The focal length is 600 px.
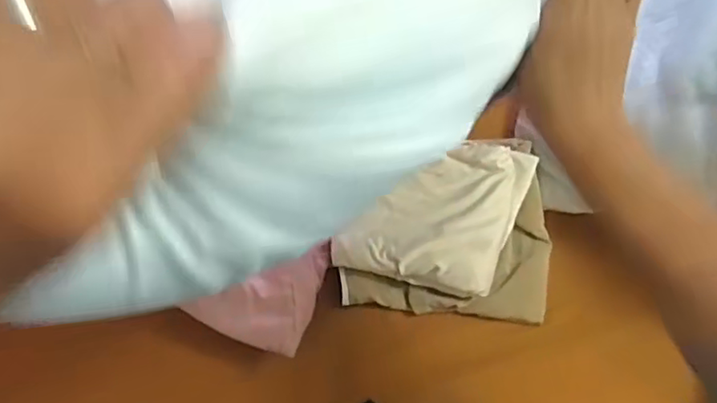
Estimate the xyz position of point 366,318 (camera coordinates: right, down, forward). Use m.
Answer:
(0.010, 0.133, 0.681)

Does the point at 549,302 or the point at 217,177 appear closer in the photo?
the point at 217,177

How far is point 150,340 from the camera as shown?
73.4 cm

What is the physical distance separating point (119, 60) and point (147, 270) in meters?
0.118

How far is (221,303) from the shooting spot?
61.0 cm

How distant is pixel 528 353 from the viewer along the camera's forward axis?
678 millimetres

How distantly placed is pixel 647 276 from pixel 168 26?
0.313 meters

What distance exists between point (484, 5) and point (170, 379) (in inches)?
24.10

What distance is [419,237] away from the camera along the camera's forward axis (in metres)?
0.653

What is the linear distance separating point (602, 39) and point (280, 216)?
0.239 m

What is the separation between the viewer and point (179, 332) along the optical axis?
0.745 m

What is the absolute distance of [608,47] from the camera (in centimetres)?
37.1

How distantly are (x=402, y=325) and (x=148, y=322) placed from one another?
1.014 feet

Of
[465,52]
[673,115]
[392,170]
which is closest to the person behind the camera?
[392,170]

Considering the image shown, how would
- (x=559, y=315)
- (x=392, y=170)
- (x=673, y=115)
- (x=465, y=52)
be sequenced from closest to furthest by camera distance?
(x=392, y=170), (x=465, y=52), (x=673, y=115), (x=559, y=315)

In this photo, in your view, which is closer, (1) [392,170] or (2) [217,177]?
(2) [217,177]

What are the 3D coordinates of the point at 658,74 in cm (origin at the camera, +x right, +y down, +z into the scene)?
(30.4, -12.9, 60.1)

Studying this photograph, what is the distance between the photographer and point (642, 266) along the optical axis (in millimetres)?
360

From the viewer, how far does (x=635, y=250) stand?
0.363 m

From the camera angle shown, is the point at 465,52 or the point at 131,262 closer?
the point at 131,262

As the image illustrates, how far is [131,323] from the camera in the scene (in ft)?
2.367

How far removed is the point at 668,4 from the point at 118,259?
605 millimetres

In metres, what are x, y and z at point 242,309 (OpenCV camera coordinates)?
(-0.119, 0.110, 0.614)
